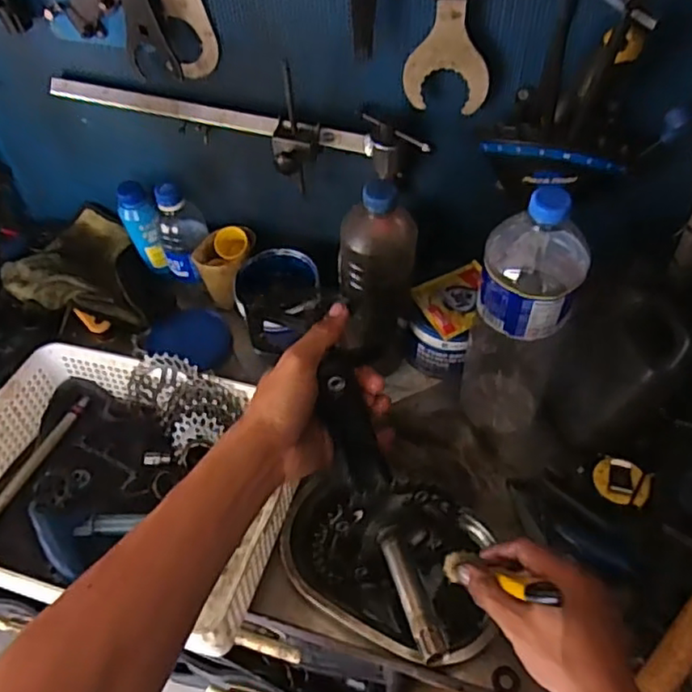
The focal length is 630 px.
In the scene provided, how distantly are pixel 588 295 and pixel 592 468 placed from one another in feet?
0.60

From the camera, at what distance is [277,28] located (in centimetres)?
59.3

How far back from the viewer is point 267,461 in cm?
45.3

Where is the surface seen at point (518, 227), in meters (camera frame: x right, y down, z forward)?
(0.143, -0.098, 0.518)

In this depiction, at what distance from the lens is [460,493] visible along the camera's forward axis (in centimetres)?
67.7

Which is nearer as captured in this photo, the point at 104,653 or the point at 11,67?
the point at 104,653

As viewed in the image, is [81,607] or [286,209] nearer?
[81,607]

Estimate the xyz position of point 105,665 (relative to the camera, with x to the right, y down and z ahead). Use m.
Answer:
(-0.128, 0.170, 0.334)

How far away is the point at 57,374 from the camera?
723mm

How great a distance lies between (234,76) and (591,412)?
496 millimetres

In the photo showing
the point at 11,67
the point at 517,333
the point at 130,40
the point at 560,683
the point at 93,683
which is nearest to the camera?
the point at 93,683

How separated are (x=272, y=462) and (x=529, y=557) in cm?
22.3

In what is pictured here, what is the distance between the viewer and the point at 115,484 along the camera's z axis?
652mm

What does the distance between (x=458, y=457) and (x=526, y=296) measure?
243 mm

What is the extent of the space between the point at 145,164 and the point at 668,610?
73.1cm

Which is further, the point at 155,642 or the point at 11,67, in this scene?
the point at 11,67

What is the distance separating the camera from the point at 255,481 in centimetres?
44.6

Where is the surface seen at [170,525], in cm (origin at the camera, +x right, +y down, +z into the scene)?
(-11.0, 11.3, 39.4)

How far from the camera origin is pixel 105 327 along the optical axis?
0.79 metres

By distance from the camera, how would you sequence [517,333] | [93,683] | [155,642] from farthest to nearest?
[517,333], [155,642], [93,683]

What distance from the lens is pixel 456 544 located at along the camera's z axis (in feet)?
1.99

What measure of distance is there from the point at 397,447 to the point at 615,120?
39.4 cm

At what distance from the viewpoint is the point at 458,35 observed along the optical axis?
529 mm
